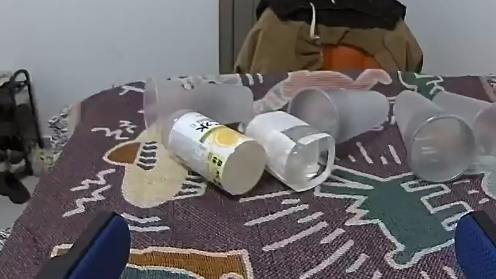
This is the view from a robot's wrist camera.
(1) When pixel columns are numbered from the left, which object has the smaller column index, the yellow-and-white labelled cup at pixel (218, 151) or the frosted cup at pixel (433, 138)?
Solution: the yellow-and-white labelled cup
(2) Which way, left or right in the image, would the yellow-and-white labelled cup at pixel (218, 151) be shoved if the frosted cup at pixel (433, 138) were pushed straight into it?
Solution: left
